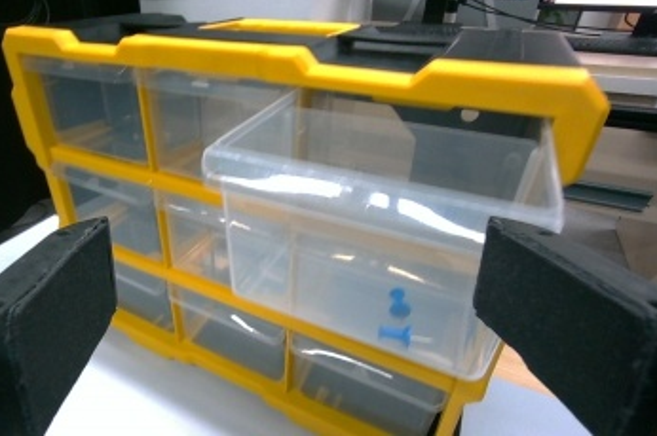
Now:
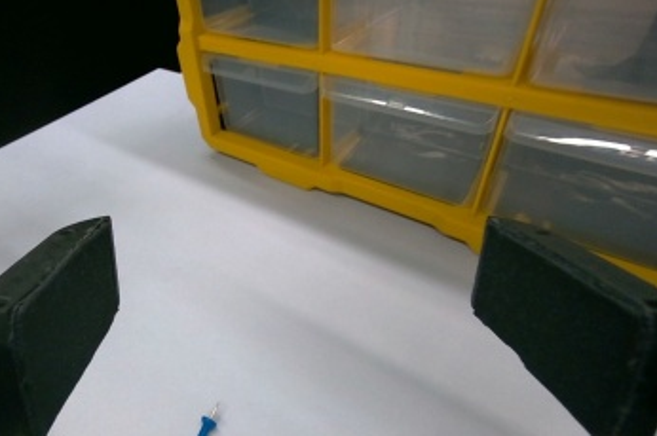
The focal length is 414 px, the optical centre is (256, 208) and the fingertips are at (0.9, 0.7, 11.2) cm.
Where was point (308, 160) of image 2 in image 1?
[168, 334]
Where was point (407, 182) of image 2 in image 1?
[241, 361]
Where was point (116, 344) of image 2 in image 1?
out of view
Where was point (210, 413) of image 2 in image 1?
out of view
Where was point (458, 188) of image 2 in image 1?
[275, 368]
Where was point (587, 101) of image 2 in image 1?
[330, 335]
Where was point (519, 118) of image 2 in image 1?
[296, 337]
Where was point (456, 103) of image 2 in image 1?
[259, 320]
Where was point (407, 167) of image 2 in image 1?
[239, 349]
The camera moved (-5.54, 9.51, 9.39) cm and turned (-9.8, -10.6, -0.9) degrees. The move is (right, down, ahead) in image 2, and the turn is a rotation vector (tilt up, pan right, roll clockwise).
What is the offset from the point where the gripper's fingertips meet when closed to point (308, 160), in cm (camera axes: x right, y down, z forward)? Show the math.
In image 1: (168, 334)
Lens distortion: small
Without the rotation = (168, 334) rotated by (9.8, 10.6, 0.9) degrees = (246, 257)
Disparity in y = 257 - 160 = 97 px
Pixels from centre = 257 - 208 = 49 px
Depth = (focal length * move down - pixels from centre * move ahead) / disparity = (414 * 9.51 - 49 * 9.39) / 97 = (3937.14 - 460.11) / 97 = 3477.03 / 97 = 35.8 cm
Right of the camera = (x - centre x) * depth / focal length = (308 - 256) * 35.8 / 414 = 4.5 cm
Down from the camera = (y - centre y) * depth / focal length = (160 - 208) * 35.8 / 414 = -4.2 cm
Offset = (right, down, depth) - fingertips = (4.5, -4.2, 35.8) - (0.9, 0.7, 11.2) = (3.6, -4.9, 24.6) cm
Would the fingertips close on that exact spot? no
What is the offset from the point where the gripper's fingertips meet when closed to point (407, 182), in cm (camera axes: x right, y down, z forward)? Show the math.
In image 1: (241, 361)
Lens distortion: small
Without the rotation = (241, 361) rotated by (9.8, 10.6, 0.9) degrees = (315, 286)
Disparity in y = 286 - 182 = 104 px
Pixels from centre = 286 - 208 = 78 px
Depth = (focal length * move down - pixels from centre * move ahead) / disparity = (414 * 9.51 - 78 * 9.39) / 104 = (3937.14 - 732.42) / 104 = 3204.72 / 104 = 30.8 cm
Right of the camera = (x - centre x) * depth / focal length = (407 - 256) * 30.8 / 414 = 11.2 cm
Down from the camera = (y - centre y) * depth / focal length = (182 - 208) * 30.8 / 414 = -1.9 cm
Offset = (right, down, depth) - fingertips = (11.2, -1.9, 30.8) - (0.9, 0.7, 11.2) = (10.3, -2.6, 19.6) cm
Would the fingertips close on that exact spot? no
